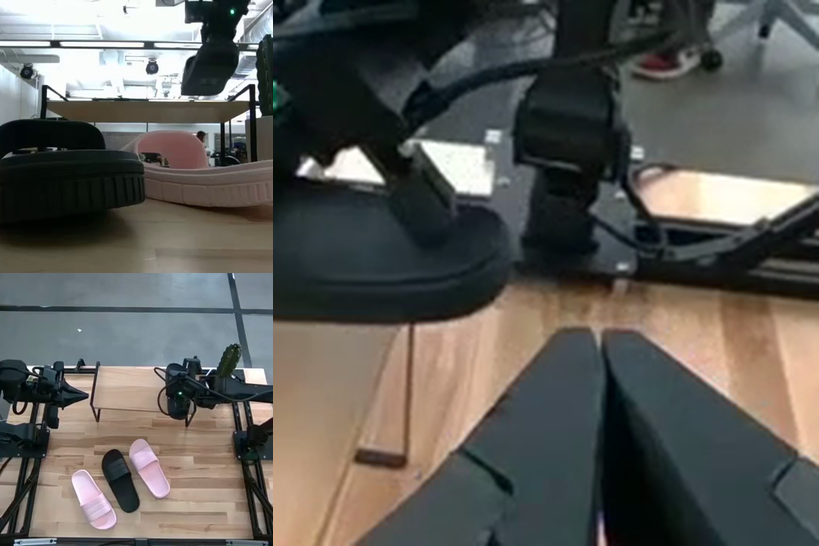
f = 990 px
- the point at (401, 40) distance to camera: 413mm
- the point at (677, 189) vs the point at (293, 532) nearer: the point at (293, 532)
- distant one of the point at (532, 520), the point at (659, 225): the point at (659, 225)
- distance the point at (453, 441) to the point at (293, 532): 123mm
